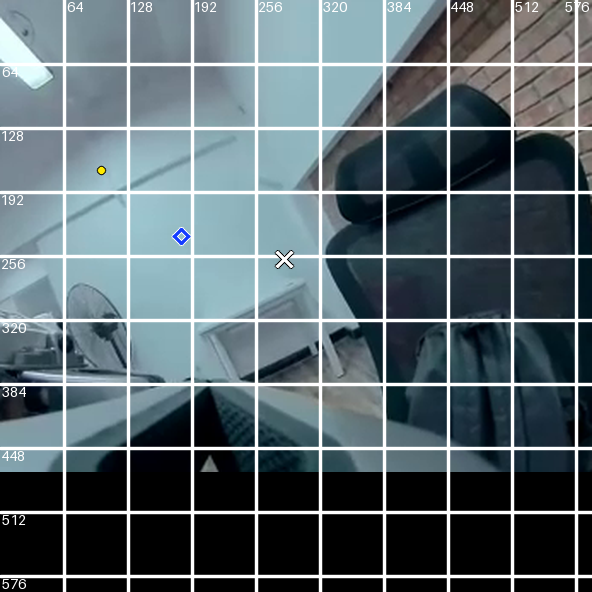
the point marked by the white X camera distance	7.3 feet
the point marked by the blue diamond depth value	6.6 feet
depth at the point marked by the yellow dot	6.1 feet
